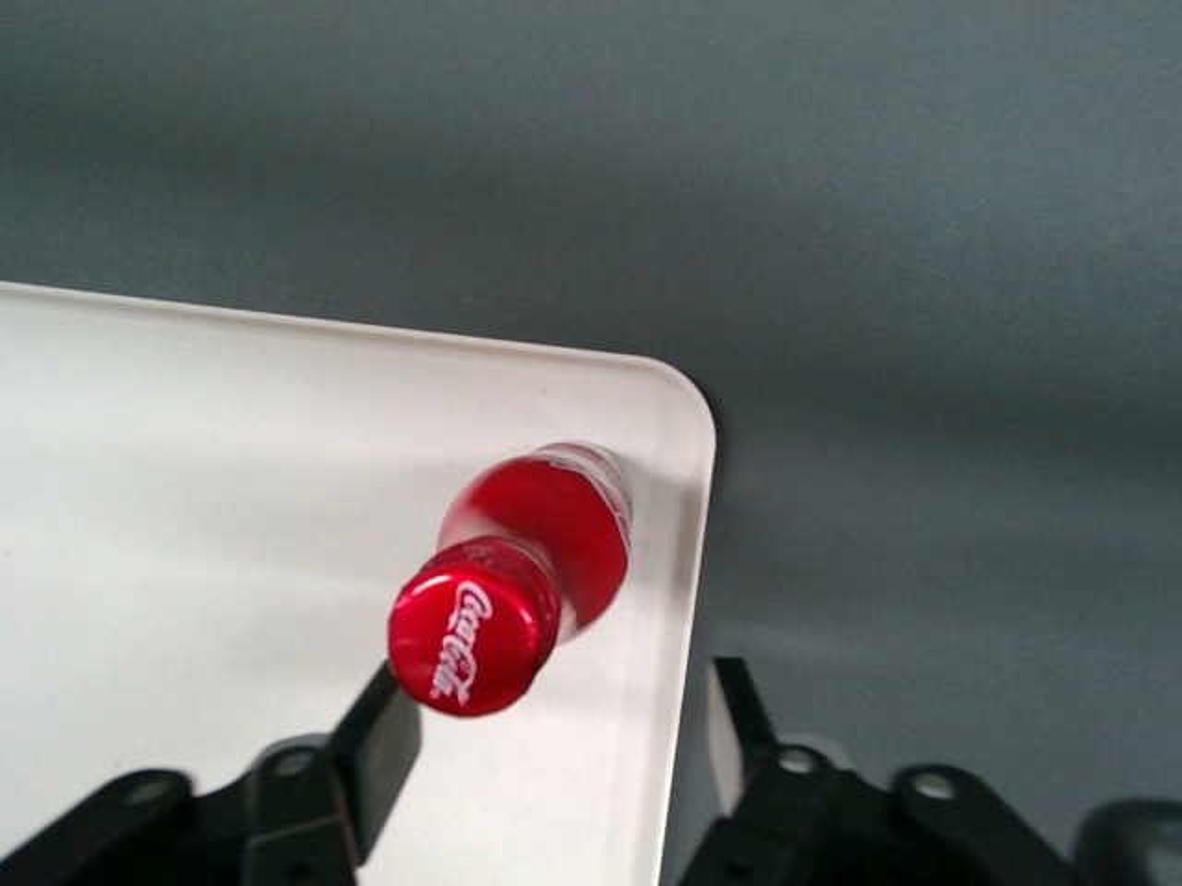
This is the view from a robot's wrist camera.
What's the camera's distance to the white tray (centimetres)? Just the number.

30.9

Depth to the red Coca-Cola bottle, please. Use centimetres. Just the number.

13.9

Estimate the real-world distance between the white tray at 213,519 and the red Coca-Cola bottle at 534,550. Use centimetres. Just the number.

23.1

